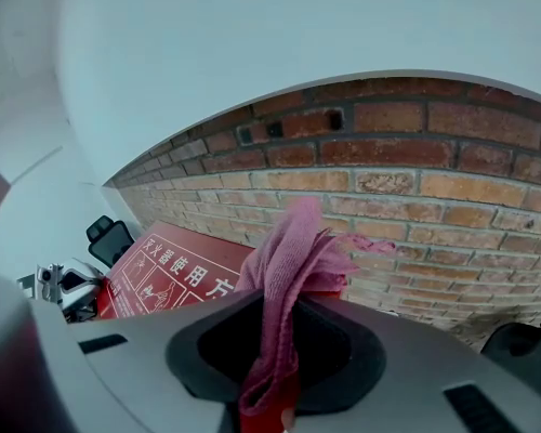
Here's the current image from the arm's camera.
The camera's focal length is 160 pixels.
**Question:** Need depth of the spot at pixel x=155, y=148 from the camera. Report lengths in cm.
**Answer:** 57.9 cm

**Question:** Of the spot at pixel x=249, y=171 and the spot at pixel x=352, y=173, which is a longer way from the camera?
**Answer:** the spot at pixel x=249, y=171

**Question:** What's the camera's distance to the spot at pixel x=354, y=115? Report lengths in cm.
**Answer:** 21.8 cm

**Question:** what depth is the spot at pixel x=289, y=101 at
Report lengths in cm.
**Answer:** 25.4 cm

**Question:** Depth estimate for the spot at pixel x=222, y=169, please. Report lengths in cm.
**Answer:** 45.6 cm

**Question:** Estimate the distance between the camera and the spot at pixel x=229, y=174. Report lengths in cm.
**Answer:** 45.4 cm

**Question:** How far are the spot at pixel x=222, y=169 and the spot at pixel x=229, y=174 from each other? Report lengths in cm.
**Answer:** 2.9 cm

